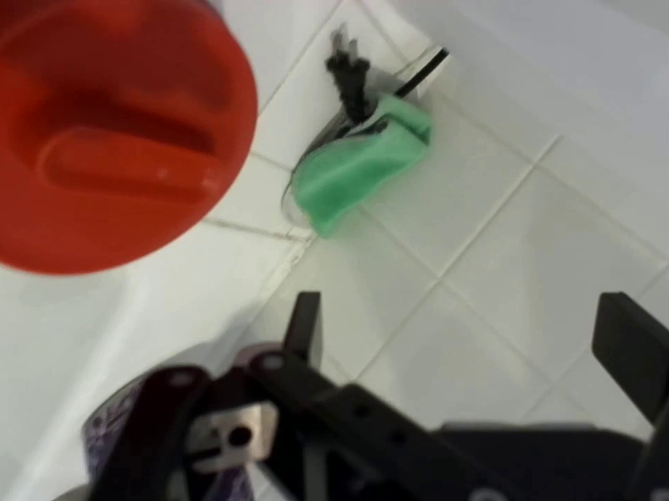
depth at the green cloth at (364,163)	36.7 centimetres
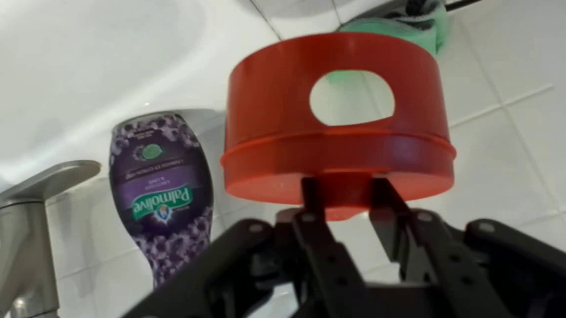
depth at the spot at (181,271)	9.9 centimetres
